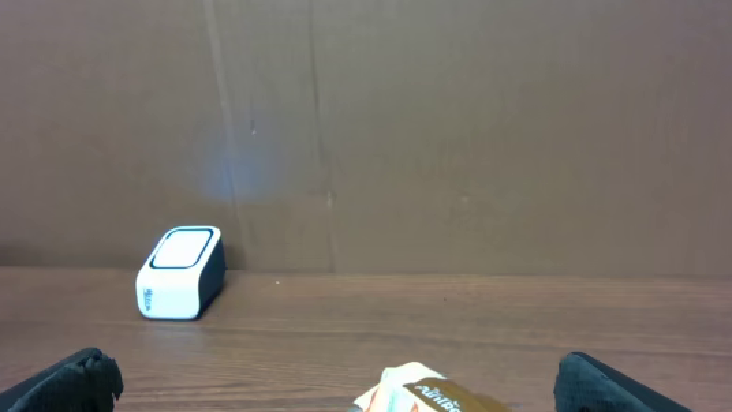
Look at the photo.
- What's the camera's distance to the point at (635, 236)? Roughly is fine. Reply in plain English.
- From the lens, the point at (635, 236) is about 23in away.
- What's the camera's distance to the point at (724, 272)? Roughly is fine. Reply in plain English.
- From the lens, the point at (724, 272) is about 23in away.
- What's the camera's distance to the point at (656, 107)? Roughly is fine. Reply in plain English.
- From the lens, the point at (656, 107) is about 21in away.
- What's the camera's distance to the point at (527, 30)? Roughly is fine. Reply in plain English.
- From the lens, the point at (527, 30) is about 21in away.
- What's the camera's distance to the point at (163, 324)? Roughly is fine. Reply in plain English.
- From the lens, the point at (163, 324) is about 22in away.
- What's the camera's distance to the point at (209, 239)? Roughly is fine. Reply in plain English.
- From the lens, the point at (209, 239) is about 24in away.
